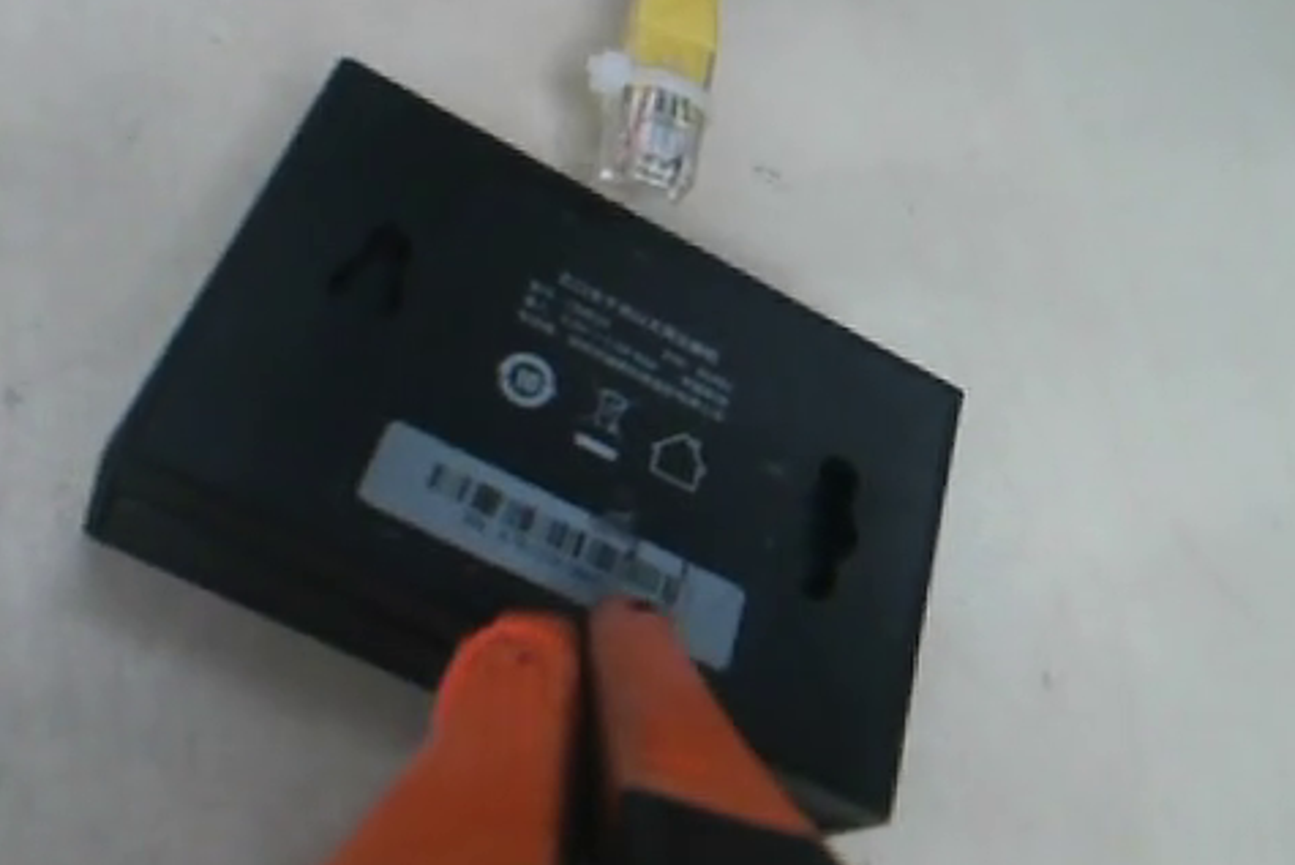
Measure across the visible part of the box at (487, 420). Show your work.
Physical span ≈ 7.9 cm
Opposite edges: (201, 290), (923, 618)
Span in the image = √((923 − 201)² + (618 − 290)²) = 793 px
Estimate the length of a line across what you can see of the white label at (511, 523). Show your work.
Physical span ≈ 3.9 cm
Opposite edges: (373, 458), (738, 631)
Span in the image = √((738 − 373)² + (631 − 458)²) = 404 px
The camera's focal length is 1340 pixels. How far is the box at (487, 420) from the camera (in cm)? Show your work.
Depth = focal length × physical span / span in the image = 1340 × 7.9 / 793 = 13.3 cm
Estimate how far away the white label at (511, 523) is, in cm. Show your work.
Depth = focal length × physical span / span in the image = 1340 × 3.9 / 404 = 12.9 cm
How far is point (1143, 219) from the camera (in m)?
0.217
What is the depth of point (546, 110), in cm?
17.9
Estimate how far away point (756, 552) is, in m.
0.133
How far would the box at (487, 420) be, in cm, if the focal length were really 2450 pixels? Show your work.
Depth = focal length × physical span / span in the image = 2450 × 7.9 / 793 = 24.4 cm
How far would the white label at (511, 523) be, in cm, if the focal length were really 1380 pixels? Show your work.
Depth = focal length × physical span / span in the image = 1380 × 3.9 / 404 = 13.3 cm
